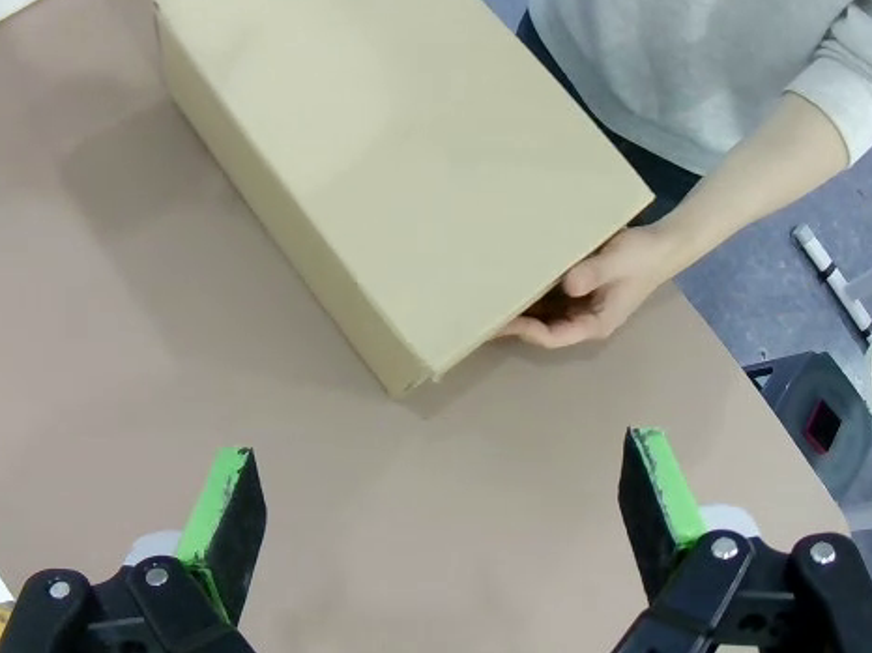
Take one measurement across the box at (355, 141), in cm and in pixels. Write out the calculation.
Actual size ≈ 23.6 cm
Edge pixels: (259, 215), (504, 28)
Apparent size = √((504 − 259)² + (215 − 28)²) = 308 px
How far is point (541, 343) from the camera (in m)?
0.493
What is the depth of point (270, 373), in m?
0.497
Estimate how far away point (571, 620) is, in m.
0.450
